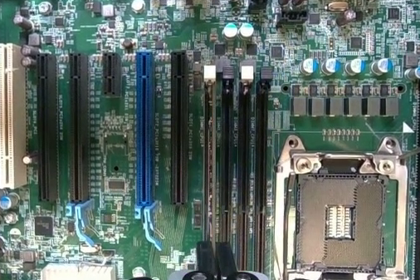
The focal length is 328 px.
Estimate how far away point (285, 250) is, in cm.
19.6
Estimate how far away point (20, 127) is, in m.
0.198
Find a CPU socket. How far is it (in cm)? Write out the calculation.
Position in the image: (339, 225)
Endpoints: (275, 214), (407, 217)
Span in pixels = sqrt((407 - 275)^2 + (217 - 214)^2) = 132 px
Actual span ≈ 7.8 cm
Distance = focal length * actual span / span in pixels = 328 * 7.8 / 132 = 19.4 cm
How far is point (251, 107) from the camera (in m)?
0.195
